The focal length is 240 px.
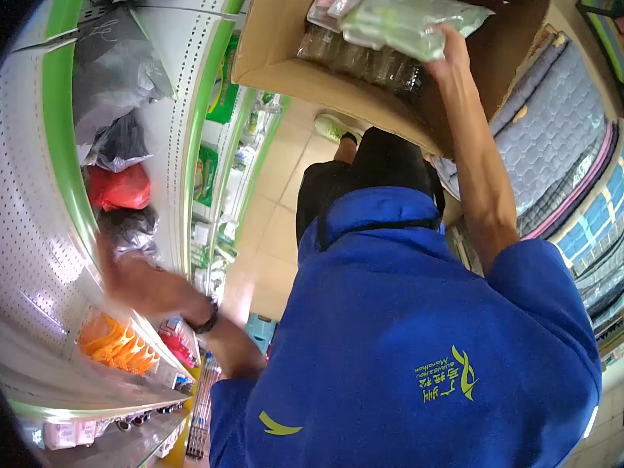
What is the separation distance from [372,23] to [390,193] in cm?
31.8

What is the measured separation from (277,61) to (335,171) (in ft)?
1.143

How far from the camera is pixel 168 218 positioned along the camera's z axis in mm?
656

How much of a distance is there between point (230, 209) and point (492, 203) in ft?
5.137

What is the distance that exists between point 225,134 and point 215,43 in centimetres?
49.7

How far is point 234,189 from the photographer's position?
1463 millimetres

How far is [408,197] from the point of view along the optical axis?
418mm

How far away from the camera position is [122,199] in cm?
51.9

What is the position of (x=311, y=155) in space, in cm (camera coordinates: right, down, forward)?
(-0.8, -46.5, 137.0)

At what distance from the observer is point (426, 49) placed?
24.6 centimetres

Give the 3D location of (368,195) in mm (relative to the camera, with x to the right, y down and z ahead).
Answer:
(104, -71, 430)

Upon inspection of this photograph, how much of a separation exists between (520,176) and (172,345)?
2.765m

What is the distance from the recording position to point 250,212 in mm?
1831

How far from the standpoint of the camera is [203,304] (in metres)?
0.269

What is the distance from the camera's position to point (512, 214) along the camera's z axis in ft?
0.799

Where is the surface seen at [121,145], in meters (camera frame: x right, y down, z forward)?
(-0.428, -0.188, 0.377)

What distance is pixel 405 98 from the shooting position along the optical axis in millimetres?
613

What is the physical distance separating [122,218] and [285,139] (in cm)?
96.8
